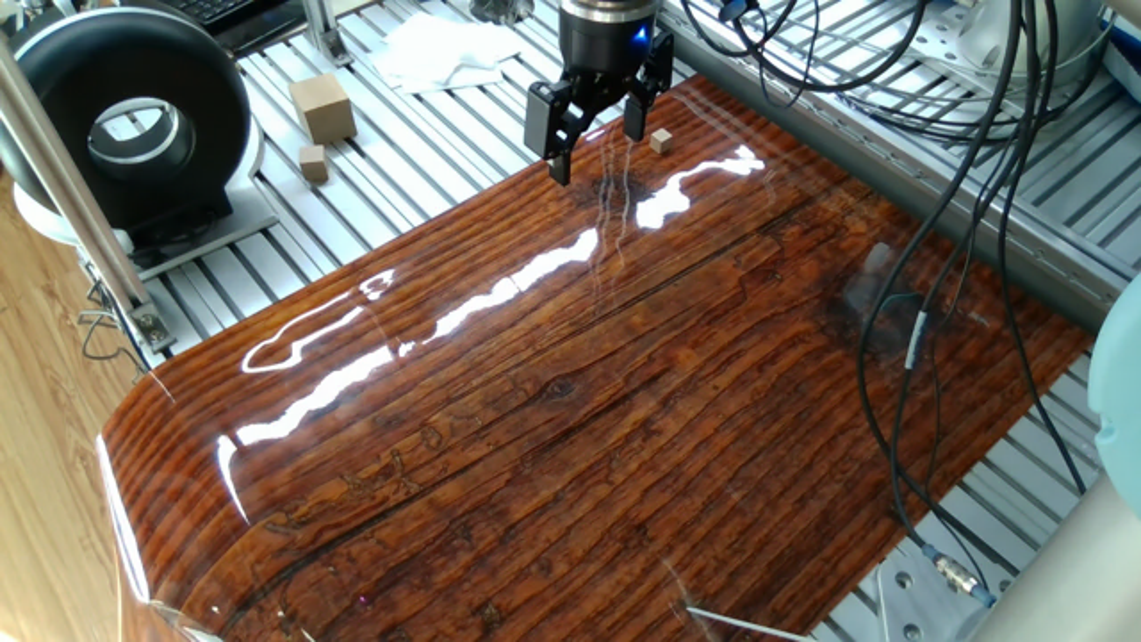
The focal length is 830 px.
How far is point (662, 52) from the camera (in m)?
0.696
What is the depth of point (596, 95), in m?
0.663
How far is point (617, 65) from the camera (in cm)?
63.0
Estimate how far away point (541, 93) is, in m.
0.640
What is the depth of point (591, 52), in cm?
62.3
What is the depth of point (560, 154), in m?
0.696
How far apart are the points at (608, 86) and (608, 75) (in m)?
0.011
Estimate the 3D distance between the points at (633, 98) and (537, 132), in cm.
10.9
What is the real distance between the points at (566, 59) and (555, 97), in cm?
3.3
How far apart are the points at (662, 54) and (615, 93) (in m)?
0.054
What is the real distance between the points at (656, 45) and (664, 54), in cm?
0.9
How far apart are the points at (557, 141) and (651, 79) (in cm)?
11.8
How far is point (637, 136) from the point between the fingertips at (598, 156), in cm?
4.3
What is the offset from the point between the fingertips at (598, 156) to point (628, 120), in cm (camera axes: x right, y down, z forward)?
2.8, -3.5, 0.9
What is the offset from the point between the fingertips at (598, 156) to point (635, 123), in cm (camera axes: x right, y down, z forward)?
3.4, -3.0, 0.4
